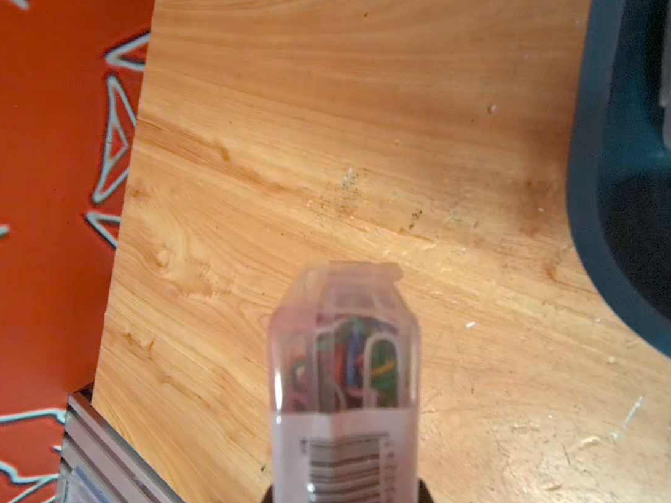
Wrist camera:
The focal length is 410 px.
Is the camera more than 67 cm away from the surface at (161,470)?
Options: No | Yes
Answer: No
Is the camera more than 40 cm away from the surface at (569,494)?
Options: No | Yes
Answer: No
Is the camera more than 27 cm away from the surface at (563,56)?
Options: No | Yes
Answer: No
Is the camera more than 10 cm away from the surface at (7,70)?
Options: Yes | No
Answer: Yes
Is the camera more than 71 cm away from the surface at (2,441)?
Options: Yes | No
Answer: No
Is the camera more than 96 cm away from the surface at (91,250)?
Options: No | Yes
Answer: No
